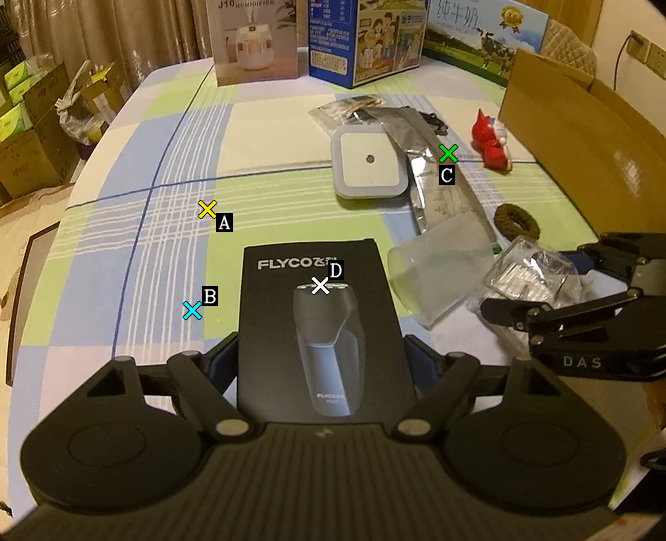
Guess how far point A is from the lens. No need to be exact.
Roughly 0.27 meters.

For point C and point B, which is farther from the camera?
The farther one is point C.

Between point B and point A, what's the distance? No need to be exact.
roughly 0.10 meters

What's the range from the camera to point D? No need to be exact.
It's 0.15 meters away.

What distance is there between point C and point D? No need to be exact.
I get 0.20 meters.

